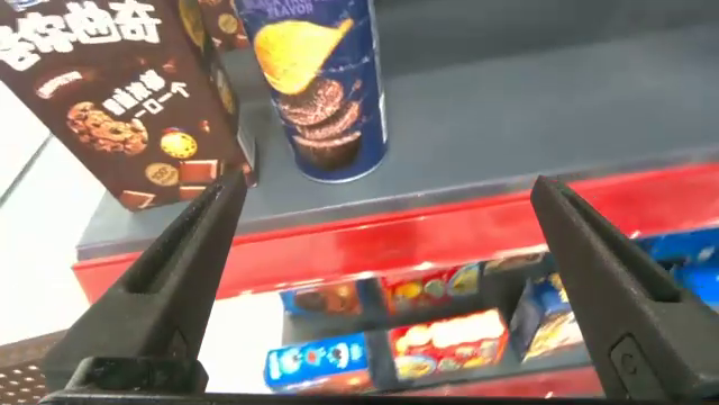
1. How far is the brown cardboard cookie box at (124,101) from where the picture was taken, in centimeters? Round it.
Approx. 15 centimetres.
